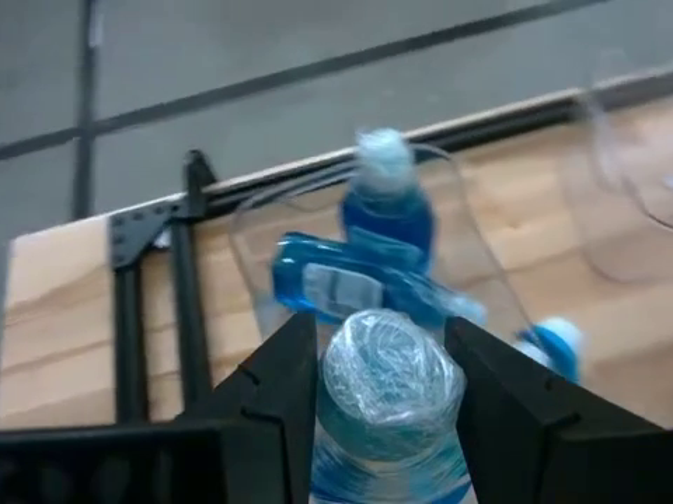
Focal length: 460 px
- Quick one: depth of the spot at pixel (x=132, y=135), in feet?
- The distance between the lens and the spot at pixel (x=132, y=135) is 5.5ft.
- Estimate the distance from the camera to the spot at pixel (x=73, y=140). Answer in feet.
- Looking through the camera, the spot at pixel (x=73, y=140) is about 5.6ft away.
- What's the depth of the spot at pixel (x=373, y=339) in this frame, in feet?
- The camera sees the spot at pixel (x=373, y=339) at a depth of 0.3ft.
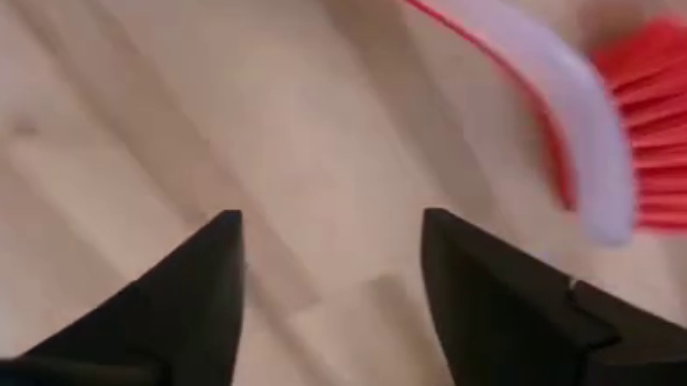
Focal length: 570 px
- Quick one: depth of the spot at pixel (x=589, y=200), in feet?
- The distance between the lens and the spot at pixel (x=589, y=200) is 0.6ft.
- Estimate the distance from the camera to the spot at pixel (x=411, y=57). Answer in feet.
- Looking through the camera, the spot at pixel (x=411, y=57) is about 0.6ft away.
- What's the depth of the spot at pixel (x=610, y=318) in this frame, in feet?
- The camera sees the spot at pixel (x=610, y=318) at a depth of 0.2ft.
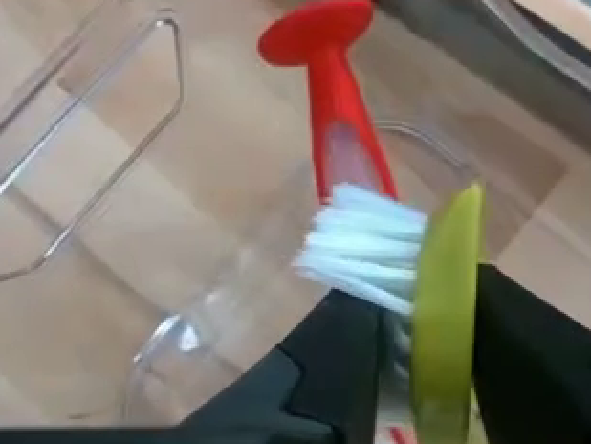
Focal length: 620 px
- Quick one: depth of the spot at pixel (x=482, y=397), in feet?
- The distance between the lens and the spot at pixel (x=482, y=397) is 0.3ft.
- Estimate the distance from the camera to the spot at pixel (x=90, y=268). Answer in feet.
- Looking through the camera, the spot at pixel (x=90, y=268) is about 0.8ft away.
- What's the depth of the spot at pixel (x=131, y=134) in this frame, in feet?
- The camera sees the spot at pixel (x=131, y=134) at a depth of 0.8ft.
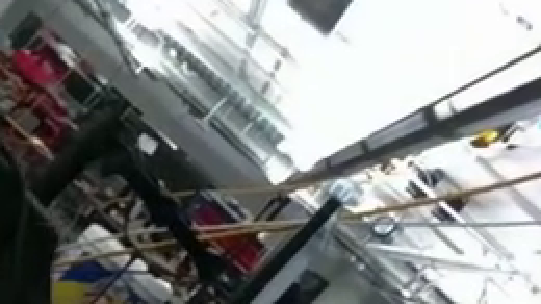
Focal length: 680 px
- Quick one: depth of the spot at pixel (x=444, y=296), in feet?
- The distance between the lens and the spot at pixel (x=444, y=296) is 16.2ft.
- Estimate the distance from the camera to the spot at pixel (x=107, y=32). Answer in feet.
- Looking through the camera, the spot at pixel (x=107, y=32) is about 16.3ft away.
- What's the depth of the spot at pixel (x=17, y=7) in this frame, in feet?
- The camera sees the spot at pixel (x=17, y=7) at a depth of 15.7ft.
